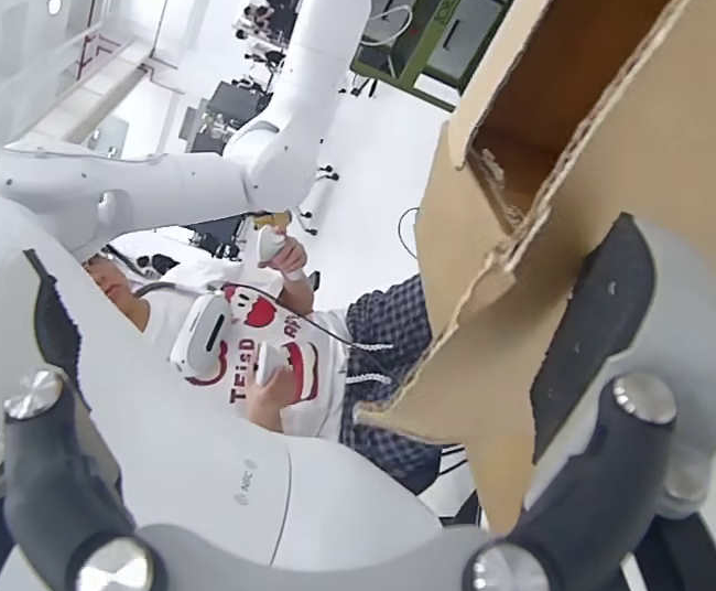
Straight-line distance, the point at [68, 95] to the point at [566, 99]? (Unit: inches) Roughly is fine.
I get 262 in.
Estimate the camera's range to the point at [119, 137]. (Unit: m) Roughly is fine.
Around 5.84 m.
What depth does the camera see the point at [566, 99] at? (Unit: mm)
Somewhere near 422 mm.
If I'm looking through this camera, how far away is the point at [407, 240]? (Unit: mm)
It's about 2394 mm away.
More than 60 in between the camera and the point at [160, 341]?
No
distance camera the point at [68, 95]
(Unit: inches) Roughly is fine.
I'd say 222 in.
